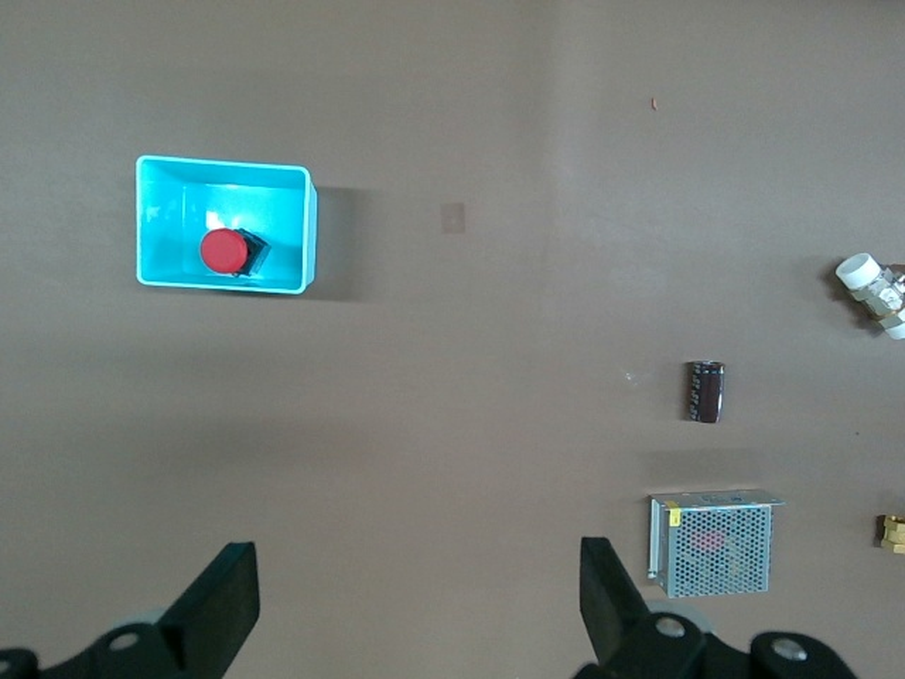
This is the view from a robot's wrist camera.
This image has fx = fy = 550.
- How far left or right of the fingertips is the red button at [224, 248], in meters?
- Left 0.186 meters.
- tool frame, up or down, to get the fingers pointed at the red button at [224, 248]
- Up.
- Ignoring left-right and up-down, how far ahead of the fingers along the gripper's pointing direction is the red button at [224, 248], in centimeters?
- Around 30.7 centimeters.
